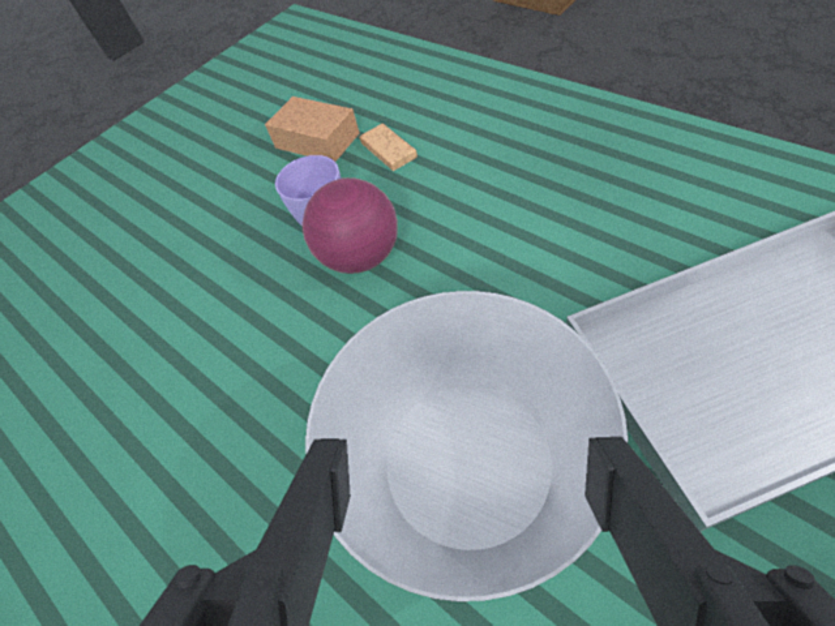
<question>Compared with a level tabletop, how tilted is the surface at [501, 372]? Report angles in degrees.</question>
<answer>62</answer>
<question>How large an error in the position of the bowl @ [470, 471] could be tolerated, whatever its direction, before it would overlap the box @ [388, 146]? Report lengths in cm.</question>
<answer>19.6</answer>
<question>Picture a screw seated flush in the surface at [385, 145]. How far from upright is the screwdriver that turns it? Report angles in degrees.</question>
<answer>0</answer>
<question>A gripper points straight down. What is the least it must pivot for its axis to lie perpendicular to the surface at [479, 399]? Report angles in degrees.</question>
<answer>0</answer>
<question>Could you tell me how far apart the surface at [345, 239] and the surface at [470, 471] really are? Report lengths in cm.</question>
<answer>16.2</answer>
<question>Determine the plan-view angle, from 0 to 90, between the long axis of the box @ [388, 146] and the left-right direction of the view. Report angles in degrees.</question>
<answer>55</answer>
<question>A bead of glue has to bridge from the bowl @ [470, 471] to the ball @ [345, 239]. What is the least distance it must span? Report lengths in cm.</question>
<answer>7.7</answer>
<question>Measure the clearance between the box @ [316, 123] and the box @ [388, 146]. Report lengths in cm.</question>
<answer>0.9</answer>
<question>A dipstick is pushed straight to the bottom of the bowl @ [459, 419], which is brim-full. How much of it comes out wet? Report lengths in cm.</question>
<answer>6.0</answer>
